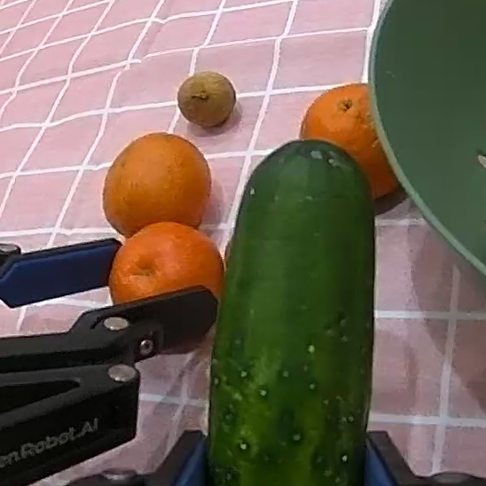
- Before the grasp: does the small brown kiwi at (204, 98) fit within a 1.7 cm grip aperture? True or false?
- False.
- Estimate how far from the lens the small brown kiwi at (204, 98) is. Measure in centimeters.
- 31 cm.
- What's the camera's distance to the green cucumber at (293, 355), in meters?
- 0.12 m.
